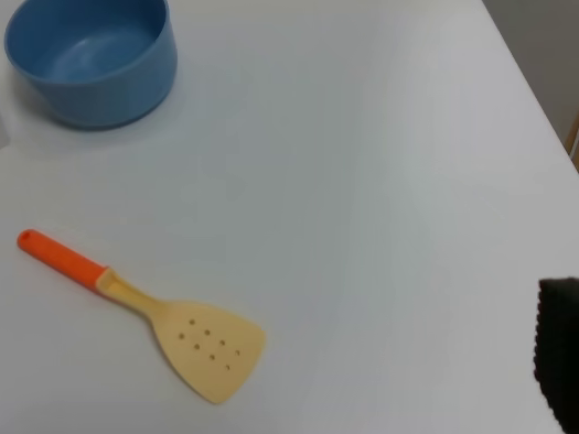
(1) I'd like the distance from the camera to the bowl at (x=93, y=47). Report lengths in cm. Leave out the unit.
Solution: 52.3
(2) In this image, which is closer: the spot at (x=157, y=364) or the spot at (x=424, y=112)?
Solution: spot at (x=157, y=364)
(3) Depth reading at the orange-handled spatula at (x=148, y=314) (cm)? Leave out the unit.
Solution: 37.6
